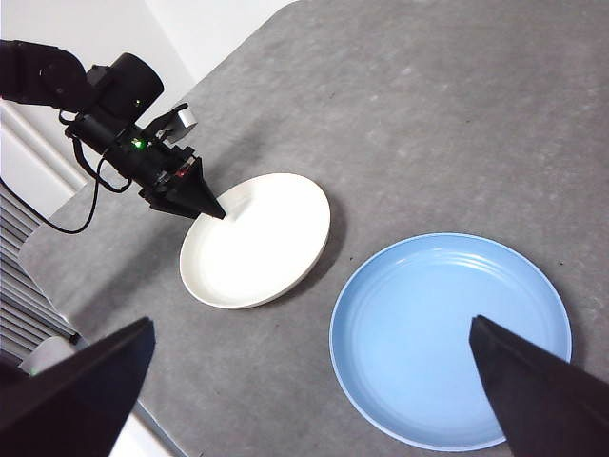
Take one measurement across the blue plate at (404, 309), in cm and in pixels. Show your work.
True size ≈ 19.4 cm
Opposite edges: (374, 424), (514, 252)
Size in pixels = √((514 - 374)² + (424 - 252)²) = 222 px
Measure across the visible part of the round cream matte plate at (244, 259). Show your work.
True size ≈ 19.7 cm
Opposite edges: (197, 298), (316, 184)
Size in pixels = √((316 - 197)² + (298 - 184)²) = 165 px
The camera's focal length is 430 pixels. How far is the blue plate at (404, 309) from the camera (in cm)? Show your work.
Distance = focal length × true size / size in pixels = 430 × 19.4 / 222 = 37.6 cm
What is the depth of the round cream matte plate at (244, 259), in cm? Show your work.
Distance = focal length × true size / size in pixels = 430 × 19.7 / 165 = 51.3 cm
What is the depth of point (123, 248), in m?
0.633
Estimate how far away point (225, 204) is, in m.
0.594
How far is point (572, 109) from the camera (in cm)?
50.0
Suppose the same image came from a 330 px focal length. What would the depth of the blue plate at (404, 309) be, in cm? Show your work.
Distance = focal length × true size / size in pixels = 330 × 19.4 / 222 = 28.8 cm
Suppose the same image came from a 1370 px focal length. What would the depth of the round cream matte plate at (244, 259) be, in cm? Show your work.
Distance = focal length × true size / size in pixels = 1370 × 19.7 / 165 = 163.6 cm
